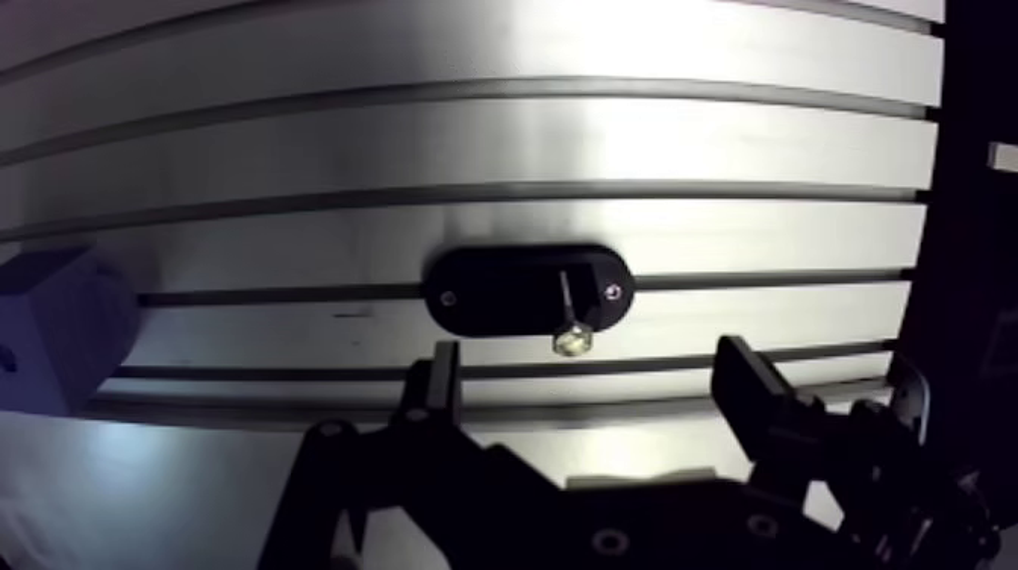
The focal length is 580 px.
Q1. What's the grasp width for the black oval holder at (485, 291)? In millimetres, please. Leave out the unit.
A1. 44

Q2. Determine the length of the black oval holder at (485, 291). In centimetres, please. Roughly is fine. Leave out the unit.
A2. 11

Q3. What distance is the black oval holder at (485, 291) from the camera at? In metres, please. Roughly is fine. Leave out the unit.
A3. 0.28

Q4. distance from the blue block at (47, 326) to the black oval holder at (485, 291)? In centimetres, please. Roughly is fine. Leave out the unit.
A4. 23

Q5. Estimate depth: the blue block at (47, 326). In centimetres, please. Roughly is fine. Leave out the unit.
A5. 24

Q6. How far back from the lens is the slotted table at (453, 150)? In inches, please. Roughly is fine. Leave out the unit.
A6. 11

